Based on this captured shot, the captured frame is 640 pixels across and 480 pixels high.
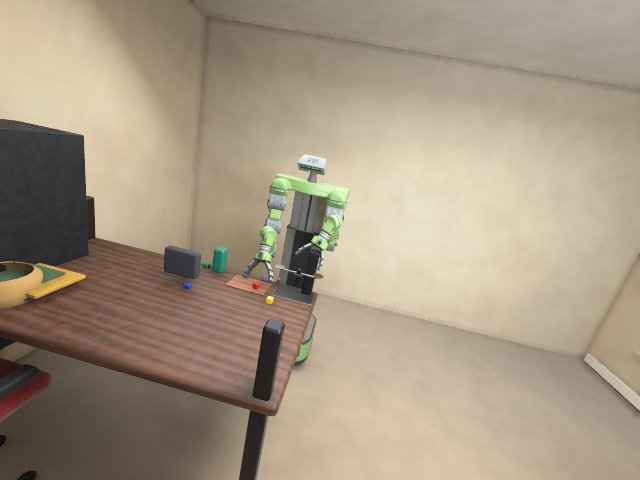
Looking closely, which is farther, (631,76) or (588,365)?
(588,365)

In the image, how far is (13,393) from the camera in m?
1.065

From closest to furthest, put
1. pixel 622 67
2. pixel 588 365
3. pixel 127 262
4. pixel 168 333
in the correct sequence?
1. pixel 168 333
2. pixel 127 262
3. pixel 622 67
4. pixel 588 365

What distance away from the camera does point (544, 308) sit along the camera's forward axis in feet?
10.064

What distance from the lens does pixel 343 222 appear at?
123.76 inches

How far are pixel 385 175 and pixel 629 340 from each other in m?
2.753

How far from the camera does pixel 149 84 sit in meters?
2.316

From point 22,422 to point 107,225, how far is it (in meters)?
1.298

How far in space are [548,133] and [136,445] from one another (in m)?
3.822

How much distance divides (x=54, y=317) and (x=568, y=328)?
4224 mm

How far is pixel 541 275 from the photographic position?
117.45 inches

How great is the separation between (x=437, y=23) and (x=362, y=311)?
2.633 metres

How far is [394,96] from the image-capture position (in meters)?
2.750

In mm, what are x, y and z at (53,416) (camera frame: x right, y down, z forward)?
(-1398, 926, 1513)

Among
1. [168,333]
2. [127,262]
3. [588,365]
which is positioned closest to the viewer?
[168,333]

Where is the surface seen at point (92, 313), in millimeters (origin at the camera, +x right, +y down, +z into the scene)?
(-916, 296, 1162)

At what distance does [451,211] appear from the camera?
116.07 inches

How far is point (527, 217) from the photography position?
112.50 inches

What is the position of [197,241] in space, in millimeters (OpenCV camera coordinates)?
(-1473, 18, 3467)

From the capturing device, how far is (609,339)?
2889 millimetres

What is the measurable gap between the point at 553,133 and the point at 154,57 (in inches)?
138.09

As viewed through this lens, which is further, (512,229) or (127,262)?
(512,229)

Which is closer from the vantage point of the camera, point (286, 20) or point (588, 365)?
point (286, 20)
